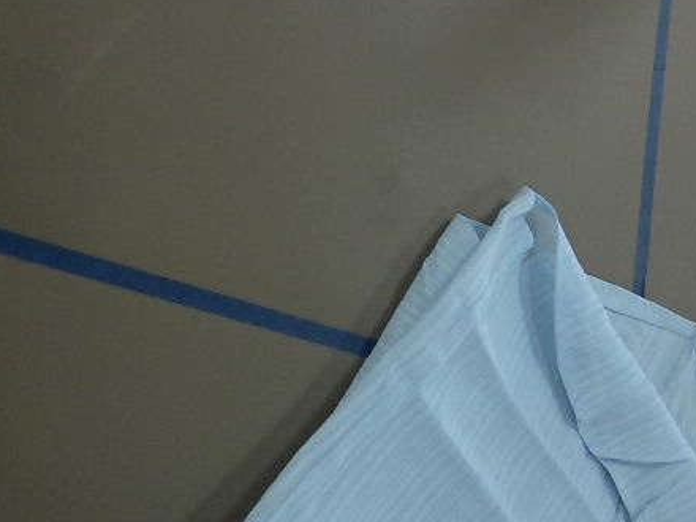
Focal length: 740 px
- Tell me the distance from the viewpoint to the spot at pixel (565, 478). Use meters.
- Looks like 0.388 meters.
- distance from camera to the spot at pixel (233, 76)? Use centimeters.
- 35.4 centimeters from the camera.
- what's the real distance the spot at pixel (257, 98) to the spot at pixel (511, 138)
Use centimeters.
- Best guess: 15.0 centimeters.
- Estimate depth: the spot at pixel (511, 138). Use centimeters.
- Somewhere near 41.8 centimeters.
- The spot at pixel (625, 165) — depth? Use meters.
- 0.453 meters.
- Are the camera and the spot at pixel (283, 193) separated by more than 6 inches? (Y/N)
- Y.
